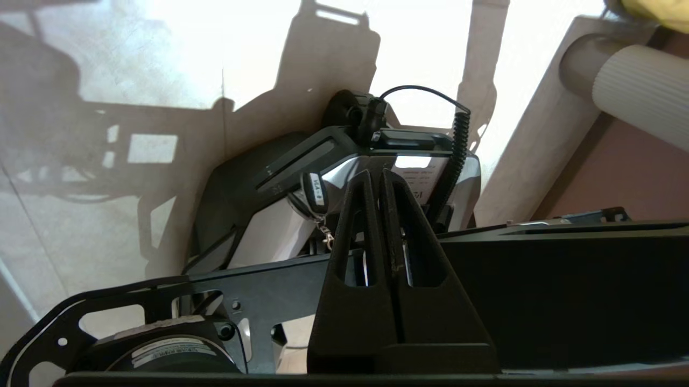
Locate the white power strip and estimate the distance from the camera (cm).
no white power strip in this image
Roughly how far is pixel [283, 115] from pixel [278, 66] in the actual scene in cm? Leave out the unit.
8.9
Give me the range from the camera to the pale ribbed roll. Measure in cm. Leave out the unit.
74.7
